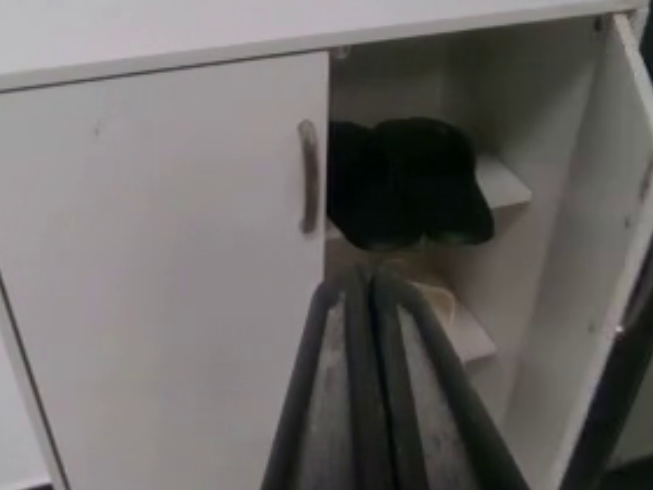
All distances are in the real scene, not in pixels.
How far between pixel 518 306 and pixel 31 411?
0.476 metres

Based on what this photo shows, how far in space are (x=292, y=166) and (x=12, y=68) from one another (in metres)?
0.186

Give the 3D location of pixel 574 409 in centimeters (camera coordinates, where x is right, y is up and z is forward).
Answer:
(23.9, -15.8, 72.6)

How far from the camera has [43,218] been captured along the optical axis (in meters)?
0.473

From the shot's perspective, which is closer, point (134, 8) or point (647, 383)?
point (134, 8)

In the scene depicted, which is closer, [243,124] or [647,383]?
[243,124]

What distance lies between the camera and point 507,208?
0.766 meters

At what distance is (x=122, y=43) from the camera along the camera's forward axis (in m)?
0.458

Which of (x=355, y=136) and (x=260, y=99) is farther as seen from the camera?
(x=355, y=136)

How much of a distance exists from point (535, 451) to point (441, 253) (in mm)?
257

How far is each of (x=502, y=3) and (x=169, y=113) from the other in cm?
23.8

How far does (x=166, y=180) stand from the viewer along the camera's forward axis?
0.494 m

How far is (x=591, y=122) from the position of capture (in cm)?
62.3

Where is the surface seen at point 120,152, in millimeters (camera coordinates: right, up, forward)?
(-126, 56, 471)

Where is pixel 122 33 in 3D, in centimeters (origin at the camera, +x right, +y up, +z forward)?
(-12.2, 12.5, 46.9)

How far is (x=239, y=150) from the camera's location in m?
0.504

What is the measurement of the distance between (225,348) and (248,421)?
95 millimetres

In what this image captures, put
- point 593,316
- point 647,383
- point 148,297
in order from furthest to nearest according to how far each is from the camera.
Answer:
point 647,383 → point 593,316 → point 148,297

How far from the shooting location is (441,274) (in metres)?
0.929

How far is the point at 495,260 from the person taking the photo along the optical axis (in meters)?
0.805

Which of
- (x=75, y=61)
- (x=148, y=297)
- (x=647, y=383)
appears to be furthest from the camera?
(x=647, y=383)

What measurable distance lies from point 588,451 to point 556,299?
34.5cm

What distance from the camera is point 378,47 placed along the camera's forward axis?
0.808 m
